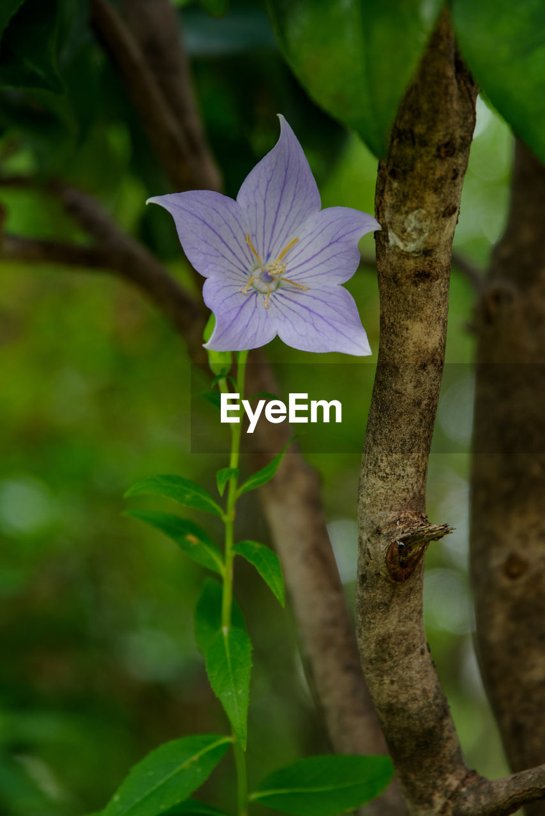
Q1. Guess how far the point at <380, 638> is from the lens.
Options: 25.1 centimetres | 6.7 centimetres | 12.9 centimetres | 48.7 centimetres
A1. 25.1 centimetres

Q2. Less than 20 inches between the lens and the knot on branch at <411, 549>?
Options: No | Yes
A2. Yes

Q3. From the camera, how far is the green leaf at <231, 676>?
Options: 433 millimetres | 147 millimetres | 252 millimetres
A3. 252 millimetres

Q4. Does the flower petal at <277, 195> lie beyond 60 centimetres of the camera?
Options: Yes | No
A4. No

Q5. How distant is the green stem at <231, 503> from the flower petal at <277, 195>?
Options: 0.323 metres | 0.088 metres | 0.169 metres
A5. 0.088 metres

